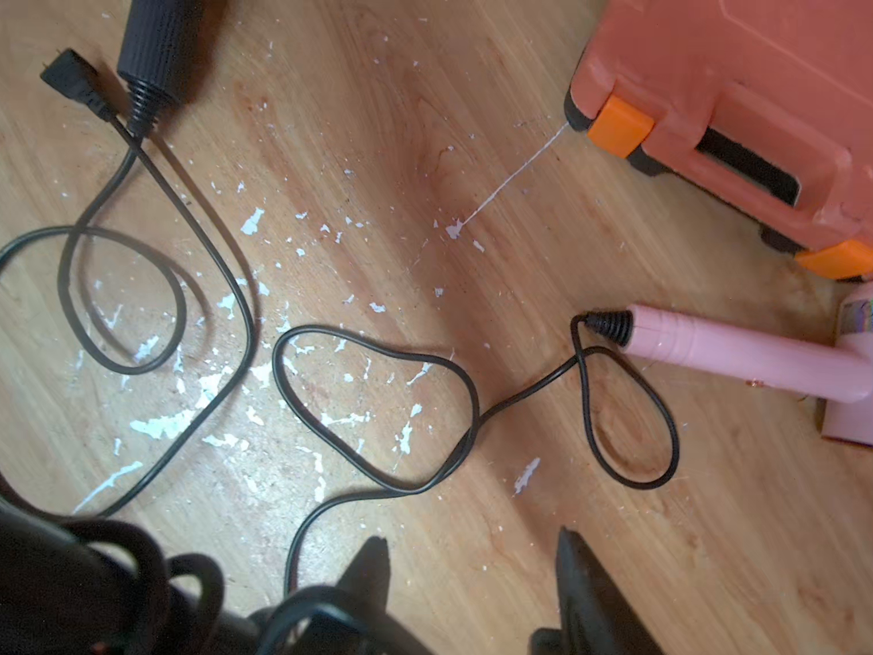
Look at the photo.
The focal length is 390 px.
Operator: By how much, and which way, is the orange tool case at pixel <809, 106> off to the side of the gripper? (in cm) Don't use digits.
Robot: right twenty-two centimetres
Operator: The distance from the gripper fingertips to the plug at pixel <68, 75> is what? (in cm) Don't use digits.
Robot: thirty-seven centimetres
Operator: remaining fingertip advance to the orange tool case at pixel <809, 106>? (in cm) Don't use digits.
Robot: twenty-three centimetres
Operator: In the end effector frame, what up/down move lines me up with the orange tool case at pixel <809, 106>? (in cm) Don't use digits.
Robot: up ten centimetres
